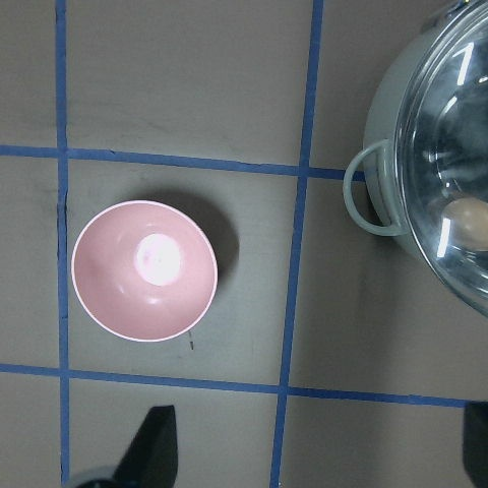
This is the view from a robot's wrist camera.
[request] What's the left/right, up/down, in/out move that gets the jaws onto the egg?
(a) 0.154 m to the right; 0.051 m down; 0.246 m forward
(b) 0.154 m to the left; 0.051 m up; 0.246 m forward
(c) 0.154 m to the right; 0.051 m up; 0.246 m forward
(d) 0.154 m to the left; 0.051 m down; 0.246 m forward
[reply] (c)
